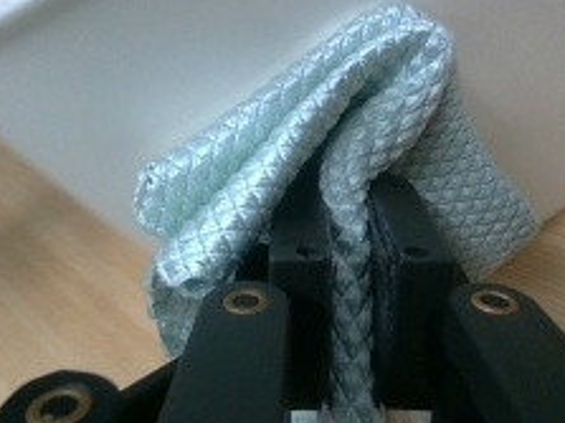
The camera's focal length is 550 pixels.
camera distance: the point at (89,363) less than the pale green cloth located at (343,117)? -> No.
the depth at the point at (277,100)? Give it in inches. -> About 3.7 in.
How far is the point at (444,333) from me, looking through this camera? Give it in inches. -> About 2.8 in.
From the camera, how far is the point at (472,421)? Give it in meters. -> About 0.067 m.
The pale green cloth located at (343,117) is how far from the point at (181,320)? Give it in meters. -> About 0.048 m.
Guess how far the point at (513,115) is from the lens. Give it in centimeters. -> About 14.6 cm.
